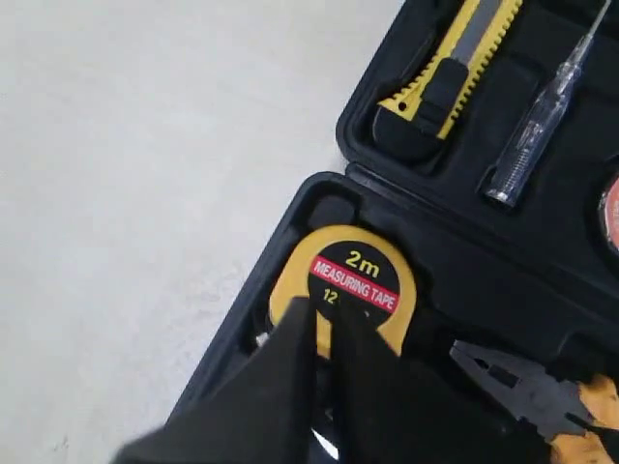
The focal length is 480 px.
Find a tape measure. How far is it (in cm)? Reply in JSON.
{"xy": [342, 261], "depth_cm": 20.5}
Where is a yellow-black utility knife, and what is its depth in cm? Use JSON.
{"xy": [416, 118], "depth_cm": 22.6}
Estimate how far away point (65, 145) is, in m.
0.273
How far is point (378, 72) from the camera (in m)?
0.230
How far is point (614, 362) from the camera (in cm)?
20.0
